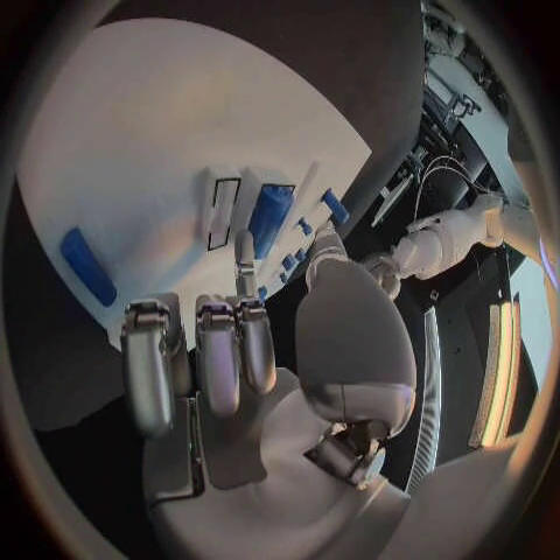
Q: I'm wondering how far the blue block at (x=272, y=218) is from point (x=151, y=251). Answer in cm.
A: About 10.1 cm.
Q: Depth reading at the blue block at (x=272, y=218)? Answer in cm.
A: About 12.8 cm.
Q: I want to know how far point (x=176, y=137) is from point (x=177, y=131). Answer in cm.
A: About 0.3 cm.
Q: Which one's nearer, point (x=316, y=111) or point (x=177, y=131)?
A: Point (x=177, y=131).
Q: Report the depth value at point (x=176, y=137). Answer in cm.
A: About 6.2 cm.
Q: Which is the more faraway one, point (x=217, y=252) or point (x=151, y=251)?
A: Point (x=217, y=252).
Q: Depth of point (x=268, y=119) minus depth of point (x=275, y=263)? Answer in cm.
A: About -19.9 cm.
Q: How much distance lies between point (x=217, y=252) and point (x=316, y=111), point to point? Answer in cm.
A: About 14.8 cm.
